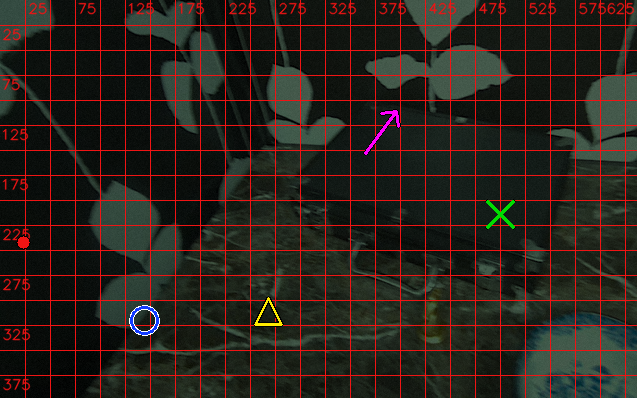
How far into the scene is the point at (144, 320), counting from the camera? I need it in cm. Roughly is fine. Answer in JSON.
{"value_cm": 49}
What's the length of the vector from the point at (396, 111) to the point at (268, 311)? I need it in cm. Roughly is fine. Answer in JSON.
{"value_cm": 31}
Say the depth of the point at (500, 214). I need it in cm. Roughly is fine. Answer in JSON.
{"value_cm": 40}
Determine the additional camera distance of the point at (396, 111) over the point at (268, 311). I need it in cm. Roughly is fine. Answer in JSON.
{"value_cm": 13}
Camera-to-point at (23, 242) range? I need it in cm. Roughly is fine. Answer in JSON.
{"value_cm": 42}
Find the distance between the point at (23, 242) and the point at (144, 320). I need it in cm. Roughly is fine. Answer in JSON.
{"value_cm": 13}
